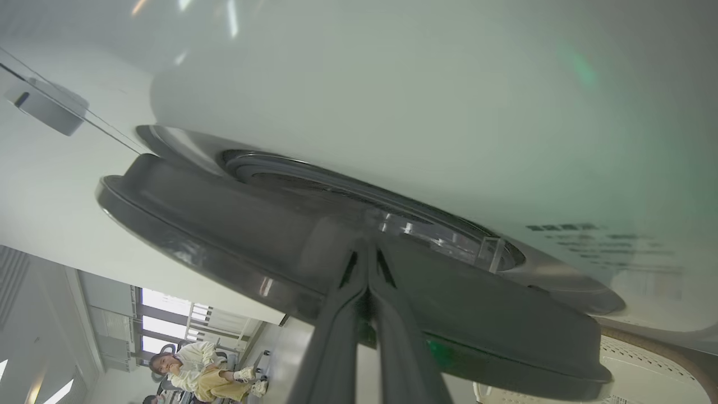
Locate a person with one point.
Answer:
(197, 364)

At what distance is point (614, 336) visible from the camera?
346 millimetres
